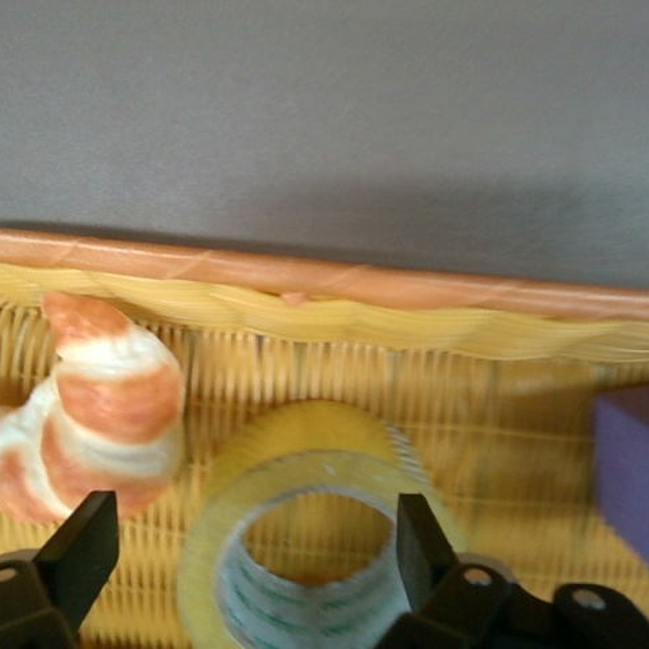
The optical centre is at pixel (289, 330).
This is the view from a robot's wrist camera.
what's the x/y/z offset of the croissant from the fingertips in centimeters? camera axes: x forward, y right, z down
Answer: 2.2, -6.6, -3.0
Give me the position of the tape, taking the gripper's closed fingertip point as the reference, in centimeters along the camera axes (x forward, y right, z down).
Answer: 2.2, 1.4, -1.9
